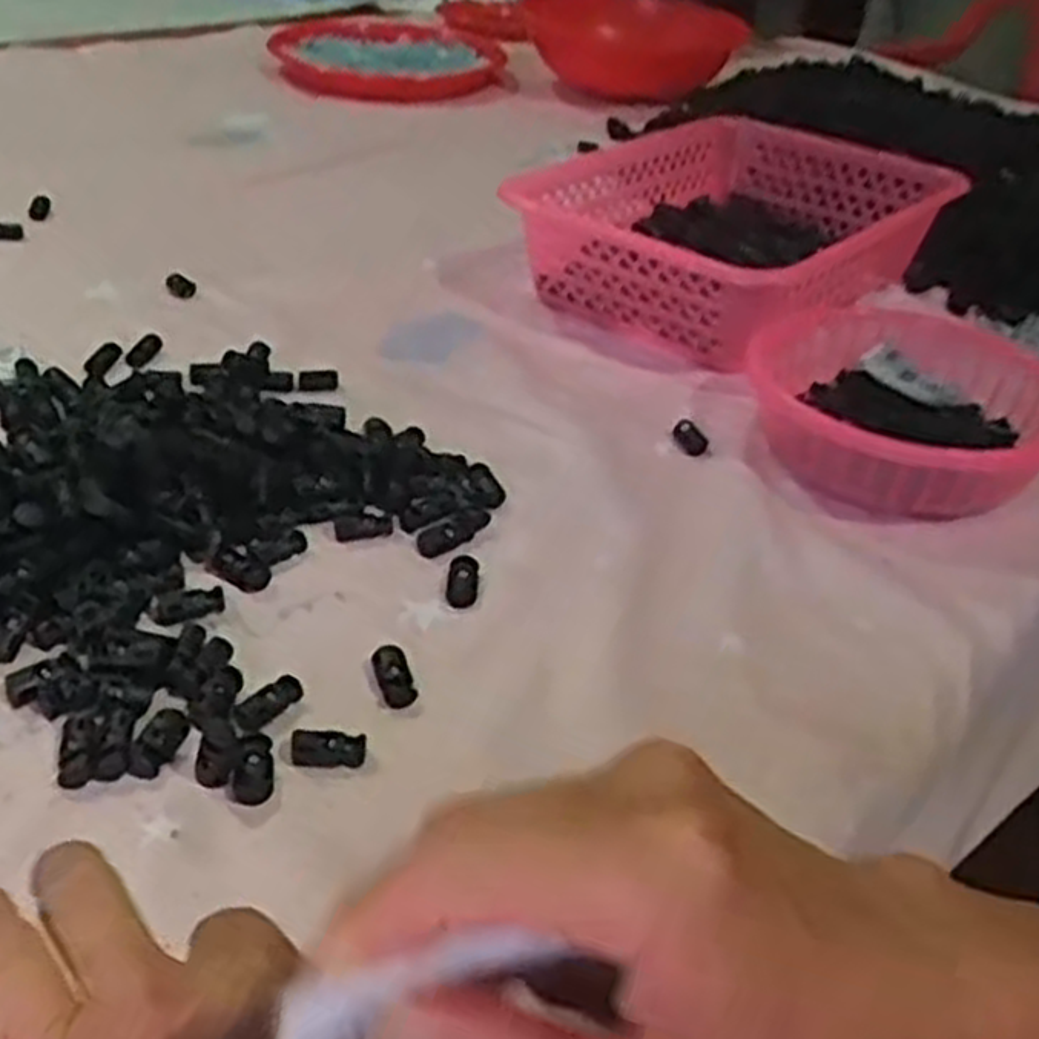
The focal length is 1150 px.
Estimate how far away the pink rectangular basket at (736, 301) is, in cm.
81.8
